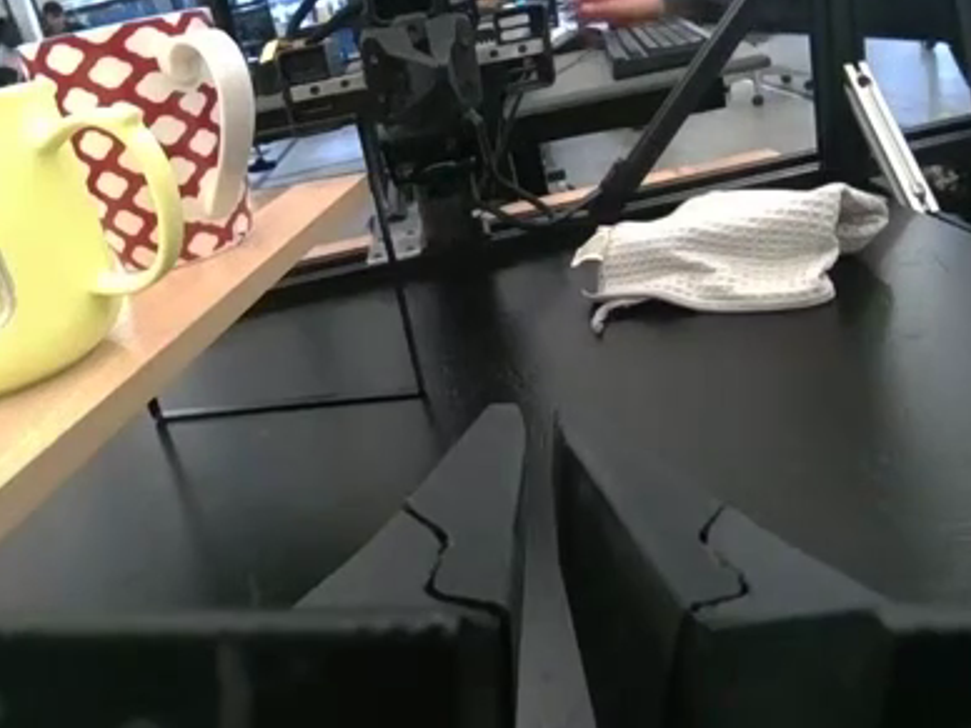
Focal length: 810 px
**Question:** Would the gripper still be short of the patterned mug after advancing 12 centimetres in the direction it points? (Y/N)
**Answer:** Y

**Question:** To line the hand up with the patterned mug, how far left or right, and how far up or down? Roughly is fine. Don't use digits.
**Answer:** fourteen centimetres to the left; four centimetres up

